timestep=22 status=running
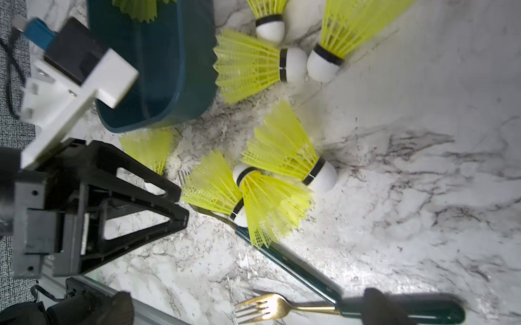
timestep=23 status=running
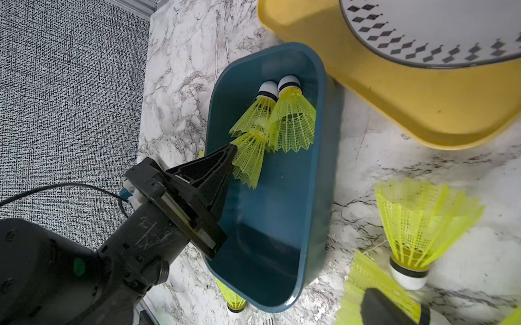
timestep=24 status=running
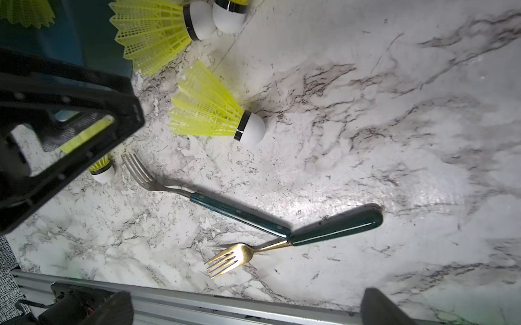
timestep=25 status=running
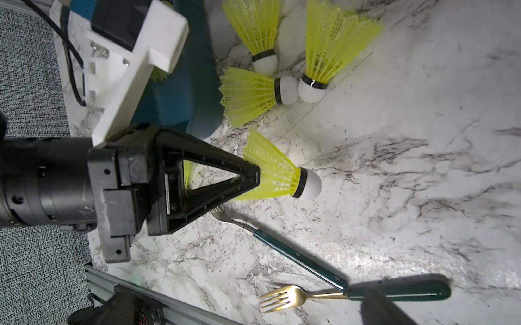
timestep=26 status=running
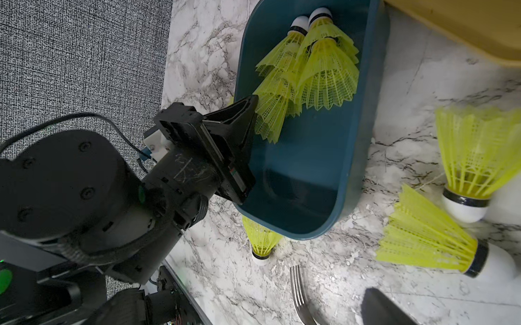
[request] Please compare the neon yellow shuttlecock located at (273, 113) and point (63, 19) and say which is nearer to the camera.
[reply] The neon yellow shuttlecock located at (273, 113)
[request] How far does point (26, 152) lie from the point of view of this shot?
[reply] 4.8 inches
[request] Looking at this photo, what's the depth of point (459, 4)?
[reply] 8.2 inches
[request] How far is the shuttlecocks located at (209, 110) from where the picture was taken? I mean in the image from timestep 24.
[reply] 7.7 inches
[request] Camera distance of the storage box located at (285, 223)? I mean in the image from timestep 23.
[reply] 11.6 inches
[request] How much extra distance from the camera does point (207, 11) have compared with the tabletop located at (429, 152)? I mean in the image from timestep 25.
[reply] 4.7 inches
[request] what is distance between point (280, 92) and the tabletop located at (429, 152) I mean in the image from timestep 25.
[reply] 5.5 inches
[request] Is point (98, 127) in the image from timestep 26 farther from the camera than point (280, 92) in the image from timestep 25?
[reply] Yep
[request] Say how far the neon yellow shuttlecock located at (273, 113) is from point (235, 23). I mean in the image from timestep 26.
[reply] 10.0 inches
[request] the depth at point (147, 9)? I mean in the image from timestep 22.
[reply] 12.5 inches
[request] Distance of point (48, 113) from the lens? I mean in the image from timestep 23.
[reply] 22.4 inches
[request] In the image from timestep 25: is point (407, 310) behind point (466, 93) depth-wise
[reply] Yep
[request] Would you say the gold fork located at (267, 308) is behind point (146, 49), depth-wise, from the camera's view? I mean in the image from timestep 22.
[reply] Nope
